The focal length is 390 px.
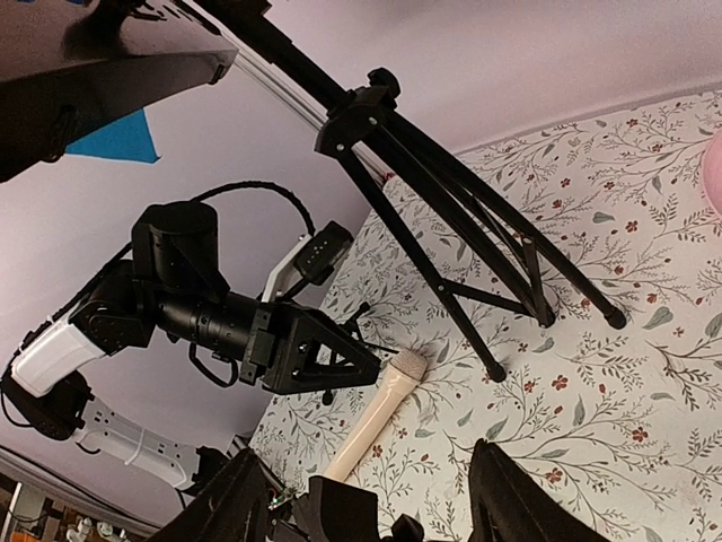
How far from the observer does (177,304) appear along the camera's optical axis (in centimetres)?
30.5

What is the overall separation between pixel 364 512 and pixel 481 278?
0.397 m

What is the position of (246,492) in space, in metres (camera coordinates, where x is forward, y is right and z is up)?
(0.078, -0.028, -0.053)

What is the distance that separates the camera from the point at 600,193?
43.0 centimetres

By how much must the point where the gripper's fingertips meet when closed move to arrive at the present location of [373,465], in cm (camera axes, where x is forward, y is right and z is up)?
(36.9, 1.3, -20.6)

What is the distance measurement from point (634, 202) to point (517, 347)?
230 millimetres

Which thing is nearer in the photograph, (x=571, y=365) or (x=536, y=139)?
(x=571, y=365)

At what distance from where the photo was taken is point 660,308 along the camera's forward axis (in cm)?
30.0

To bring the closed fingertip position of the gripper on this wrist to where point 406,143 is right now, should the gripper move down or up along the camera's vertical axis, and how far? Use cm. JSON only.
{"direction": "up", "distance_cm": 13.7}

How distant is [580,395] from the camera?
32.2 cm

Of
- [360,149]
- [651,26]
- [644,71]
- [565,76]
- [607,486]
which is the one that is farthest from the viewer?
[360,149]

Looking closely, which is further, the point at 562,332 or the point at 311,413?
the point at 311,413

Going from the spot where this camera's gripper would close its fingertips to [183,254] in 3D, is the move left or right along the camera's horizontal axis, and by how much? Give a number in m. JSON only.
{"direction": "left", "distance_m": 0.139}

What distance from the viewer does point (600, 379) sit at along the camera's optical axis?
314 mm

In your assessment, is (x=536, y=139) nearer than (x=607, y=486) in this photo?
No

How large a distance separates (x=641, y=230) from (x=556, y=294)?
0.419ft

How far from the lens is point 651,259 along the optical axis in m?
0.332

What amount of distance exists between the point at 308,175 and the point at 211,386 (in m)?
0.536

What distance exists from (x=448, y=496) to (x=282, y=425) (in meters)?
0.396

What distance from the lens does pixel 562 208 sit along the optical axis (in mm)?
473

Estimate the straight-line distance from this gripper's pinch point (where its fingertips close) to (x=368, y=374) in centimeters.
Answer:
20.2

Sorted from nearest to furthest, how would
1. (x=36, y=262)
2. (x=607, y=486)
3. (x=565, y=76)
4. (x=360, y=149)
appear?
(x=607, y=486) < (x=565, y=76) < (x=36, y=262) < (x=360, y=149)

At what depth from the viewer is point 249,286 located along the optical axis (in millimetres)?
822

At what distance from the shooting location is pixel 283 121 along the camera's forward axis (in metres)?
0.868

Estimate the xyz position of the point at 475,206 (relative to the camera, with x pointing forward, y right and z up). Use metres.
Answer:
(0.311, 0.094, 0.053)

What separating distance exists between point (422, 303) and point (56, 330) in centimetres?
49.2

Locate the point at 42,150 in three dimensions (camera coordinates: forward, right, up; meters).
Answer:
(0.105, -0.121, 0.045)
